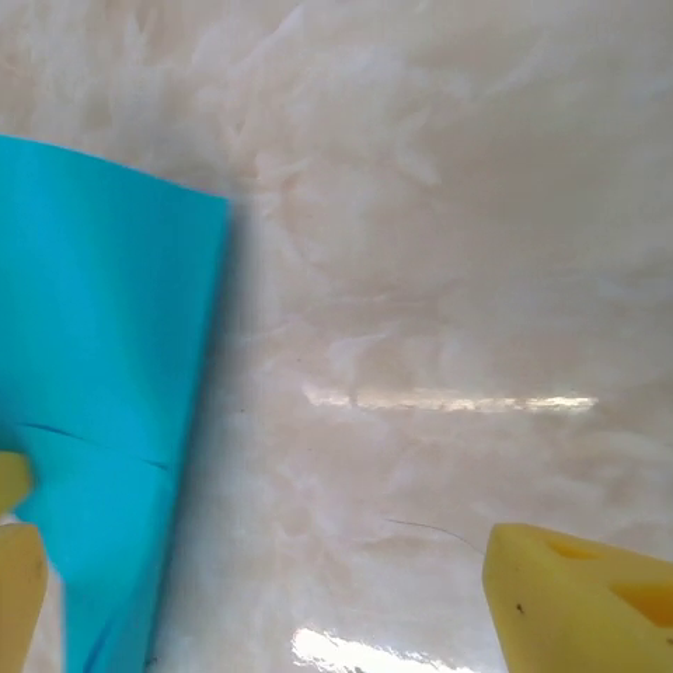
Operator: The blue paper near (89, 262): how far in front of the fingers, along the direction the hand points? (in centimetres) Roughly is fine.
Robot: 10 cm
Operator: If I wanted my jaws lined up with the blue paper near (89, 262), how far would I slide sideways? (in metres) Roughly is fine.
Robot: left 0.06 m
